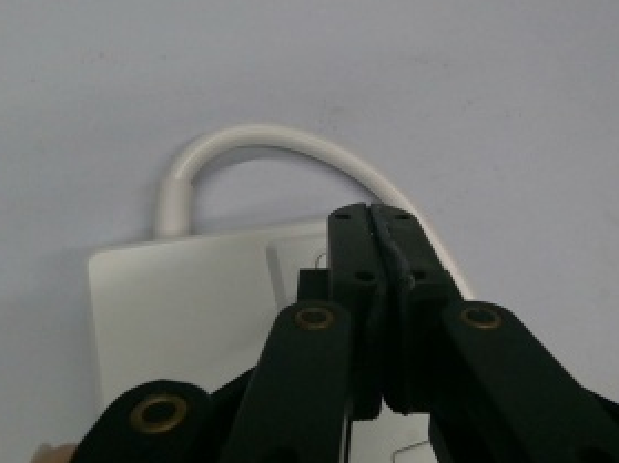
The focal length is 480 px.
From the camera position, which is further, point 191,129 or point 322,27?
point 322,27

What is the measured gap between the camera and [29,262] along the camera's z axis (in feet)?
0.44

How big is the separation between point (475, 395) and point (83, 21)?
0.16 meters

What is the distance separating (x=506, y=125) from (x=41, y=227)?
0.16 m

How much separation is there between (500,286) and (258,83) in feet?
0.35

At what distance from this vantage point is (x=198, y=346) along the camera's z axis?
113 millimetres

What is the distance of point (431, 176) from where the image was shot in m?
0.17

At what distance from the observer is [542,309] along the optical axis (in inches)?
6.44

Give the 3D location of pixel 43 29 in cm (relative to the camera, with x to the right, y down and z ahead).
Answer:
(-8.2, -6.2, 15.4)

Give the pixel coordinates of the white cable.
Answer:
[242, 136]

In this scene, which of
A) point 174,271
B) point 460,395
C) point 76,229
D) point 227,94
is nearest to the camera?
point 460,395

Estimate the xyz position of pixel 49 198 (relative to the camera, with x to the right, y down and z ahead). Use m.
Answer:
(-0.073, -0.009, 0.139)

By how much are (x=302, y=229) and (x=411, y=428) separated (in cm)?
5.6

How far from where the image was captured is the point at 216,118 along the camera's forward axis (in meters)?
0.16

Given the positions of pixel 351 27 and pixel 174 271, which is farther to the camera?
pixel 351 27

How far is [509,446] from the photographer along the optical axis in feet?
0.17

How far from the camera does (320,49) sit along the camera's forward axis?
0.18 m

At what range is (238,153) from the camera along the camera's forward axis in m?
0.15
